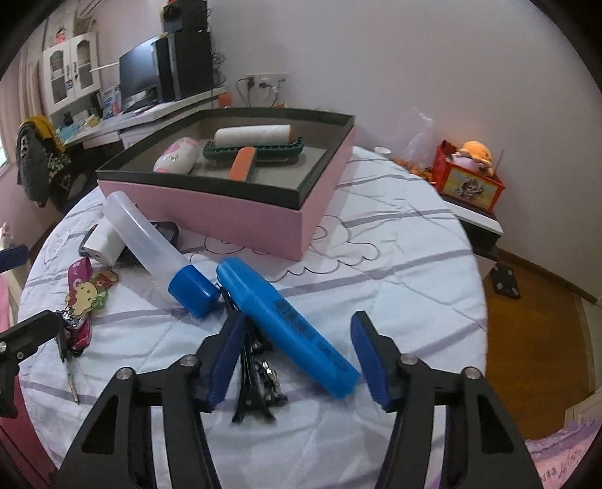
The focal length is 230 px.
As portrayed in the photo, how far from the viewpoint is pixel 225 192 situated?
0.15 m

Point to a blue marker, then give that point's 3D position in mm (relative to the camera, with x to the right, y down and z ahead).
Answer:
[290, 324], at (-3, 34, 114)

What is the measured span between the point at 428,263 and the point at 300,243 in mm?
107

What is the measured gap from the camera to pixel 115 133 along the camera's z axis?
0.74 m

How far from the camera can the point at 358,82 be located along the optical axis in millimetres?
793

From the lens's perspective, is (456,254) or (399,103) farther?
(399,103)

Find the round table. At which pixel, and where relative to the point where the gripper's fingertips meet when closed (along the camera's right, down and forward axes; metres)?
(395, 263), offset (0.075, -0.032, 0.039)

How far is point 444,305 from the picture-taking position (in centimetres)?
14.1

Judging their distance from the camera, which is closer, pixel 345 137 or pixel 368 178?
pixel 345 137

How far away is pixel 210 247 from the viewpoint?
7.10 inches

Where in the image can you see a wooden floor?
(527,339)

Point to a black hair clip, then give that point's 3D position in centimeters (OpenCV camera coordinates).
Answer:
(256, 384), at (-2.0, 6.3, 10.3)

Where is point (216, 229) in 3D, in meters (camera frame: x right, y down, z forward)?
(-0.065, -0.022, 0.179)

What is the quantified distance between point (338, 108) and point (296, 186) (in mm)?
947

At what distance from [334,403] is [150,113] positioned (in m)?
1.04

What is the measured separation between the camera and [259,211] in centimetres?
15.0

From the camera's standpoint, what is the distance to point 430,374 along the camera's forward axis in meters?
0.06

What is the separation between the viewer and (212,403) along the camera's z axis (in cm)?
6.2

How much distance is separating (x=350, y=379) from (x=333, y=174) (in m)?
0.18

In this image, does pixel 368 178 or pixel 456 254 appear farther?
pixel 368 178

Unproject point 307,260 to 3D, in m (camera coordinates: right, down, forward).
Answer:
(0.008, 0.002, 0.171)
